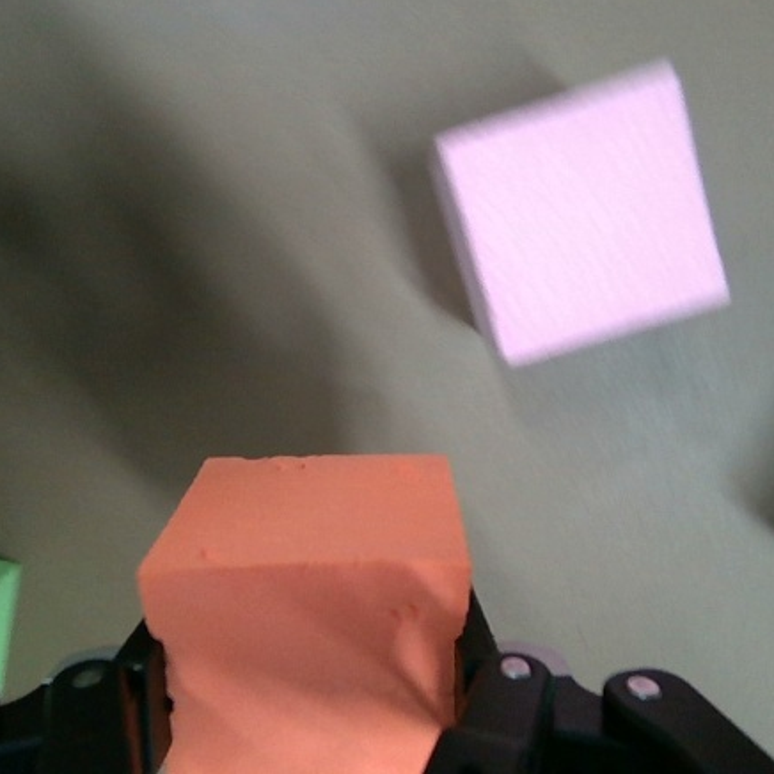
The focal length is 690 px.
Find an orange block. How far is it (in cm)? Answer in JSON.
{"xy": [304, 583], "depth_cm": 12.6}
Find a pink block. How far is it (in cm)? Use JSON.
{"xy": [577, 213], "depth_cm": 16.9}
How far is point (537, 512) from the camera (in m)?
0.247
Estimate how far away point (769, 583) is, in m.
0.248
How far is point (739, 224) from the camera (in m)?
0.227
